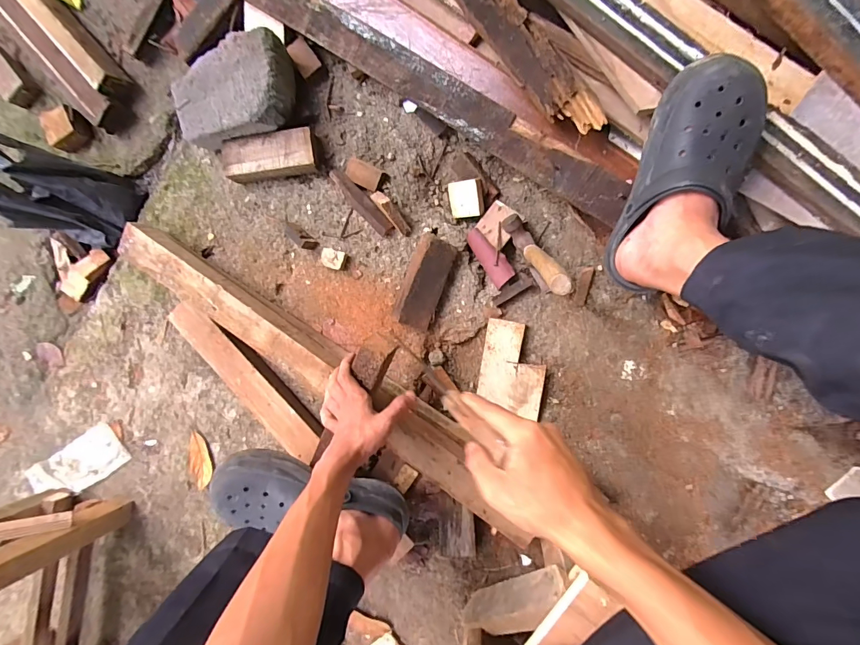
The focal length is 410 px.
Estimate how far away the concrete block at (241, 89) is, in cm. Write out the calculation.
Edges: (174, 107), (294, 67)
Real size ≈ 20.4 cm
Size in pixels = √((294 − 174)² + (107 − 67)²) = 126 px
Depth = focal length × real size / size in pixels = 410 × 20.4 / 126 = 66.4 cm
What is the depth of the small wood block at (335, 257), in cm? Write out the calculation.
Edges: (320, 254), (345, 262)
Real size ≈ 4.5 cm
Size in pixels = √((345 − 320)² + (262 − 254)²) = 26 px
Depth = focal length × real size / size in pixels = 410 × 4.5 / 26 = 71.0 cm
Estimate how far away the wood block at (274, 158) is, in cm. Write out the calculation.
Edges: (221, 162), (315, 149)
Real size ≈ 16.3 cm
Size in pixels = √((315 − 221)² + (162 − 149)²) = 95 px
Depth = focal length × real size / size in pixels = 410 × 16.3 / 95 = 70.3 cm
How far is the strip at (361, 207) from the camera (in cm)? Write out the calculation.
Edges: (333, 169), (388, 235)
Real size ≈ 14.4 cm
Size in pixels = √((388 − 333)² + (235 − 169)²) = 86 px
Depth = focal length × real size / size in pixels = 410 × 14.4 / 86 = 68.7 cm
